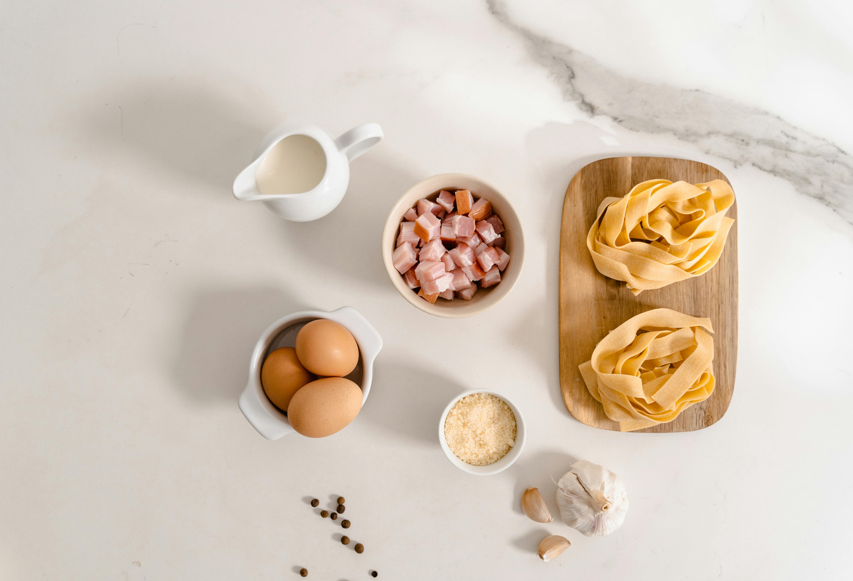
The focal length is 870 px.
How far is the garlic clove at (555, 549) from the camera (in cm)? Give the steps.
Edge pixels: (539, 557), (567, 539)
Physical size ≈ 2.9 cm
Apparent size = √((567 - 539)² + (557 - 539)²) = 33 px
Distance from the camera = focal length · physical size / apparent size = 870 · 2.9 / 33 = 76.5 cm
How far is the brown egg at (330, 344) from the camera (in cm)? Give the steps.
Edge pixels: (295, 348), (358, 348)
Physical size ≈ 5.0 cm
Apparent size = 358 - 295 = 63 px
Distance from the camera = focal length · physical size / apparent size = 870 · 5.0 / 63 = 69.0 cm
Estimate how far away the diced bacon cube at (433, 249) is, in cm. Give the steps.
Edge pixels: (420, 251), (447, 250)
Physical size ≈ 2.3 cm
Apparent size = √((447 - 420)² + (251 - 250)²) = 27 px
Distance from the camera = focal length · physical size / apparent size = 870 · 2.3 / 27 = 74.1 cm
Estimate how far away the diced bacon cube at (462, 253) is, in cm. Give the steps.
Edge pixels: (457, 245), (472, 264)
Physical size ≈ 2.1 cm
Apparent size = √((472 - 457)² + (264 - 245)²) = 24 px
Distance from the camera = focal length · physical size / apparent size = 870 · 2.1 / 24 = 76.1 cm
